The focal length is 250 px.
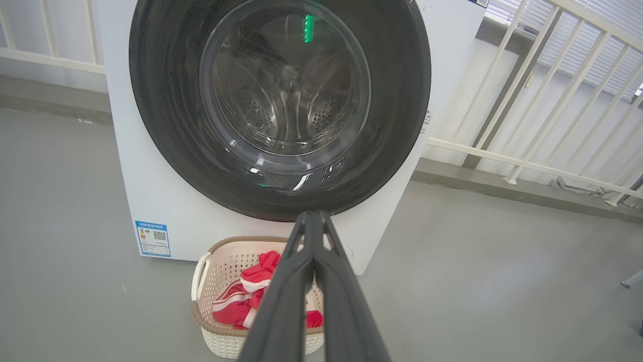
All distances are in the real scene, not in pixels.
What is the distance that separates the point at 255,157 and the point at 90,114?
1.15 meters

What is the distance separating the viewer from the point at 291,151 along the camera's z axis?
524mm

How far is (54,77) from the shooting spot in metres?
1.20

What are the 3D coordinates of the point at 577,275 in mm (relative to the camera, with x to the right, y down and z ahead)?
(1138, 359, 1044)

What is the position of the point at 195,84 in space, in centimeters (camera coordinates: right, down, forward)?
(-21.7, -18.7, 40.7)

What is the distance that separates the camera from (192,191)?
516mm

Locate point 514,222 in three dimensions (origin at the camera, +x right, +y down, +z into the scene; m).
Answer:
(1.070, 0.153, 1.349)

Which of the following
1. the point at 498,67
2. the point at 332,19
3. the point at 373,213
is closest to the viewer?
the point at 332,19

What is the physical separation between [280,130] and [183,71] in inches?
7.65

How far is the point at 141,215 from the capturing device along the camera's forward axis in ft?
1.76

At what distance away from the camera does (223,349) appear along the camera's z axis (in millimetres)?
431

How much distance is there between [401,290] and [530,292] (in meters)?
0.54

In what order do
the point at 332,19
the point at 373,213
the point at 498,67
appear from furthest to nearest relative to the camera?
the point at 498,67
the point at 373,213
the point at 332,19

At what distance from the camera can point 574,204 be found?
5.600 ft

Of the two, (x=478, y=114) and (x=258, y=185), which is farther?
(x=478, y=114)

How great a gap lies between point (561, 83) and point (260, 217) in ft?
6.70

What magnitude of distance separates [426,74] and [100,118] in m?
1.43

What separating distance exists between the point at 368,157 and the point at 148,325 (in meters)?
0.57

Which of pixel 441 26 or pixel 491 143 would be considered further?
pixel 491 143

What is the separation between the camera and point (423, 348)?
601 mm

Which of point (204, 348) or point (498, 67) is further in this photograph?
point (498, 67)

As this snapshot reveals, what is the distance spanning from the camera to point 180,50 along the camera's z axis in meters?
0.36

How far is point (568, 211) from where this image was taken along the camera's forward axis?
1.72 m
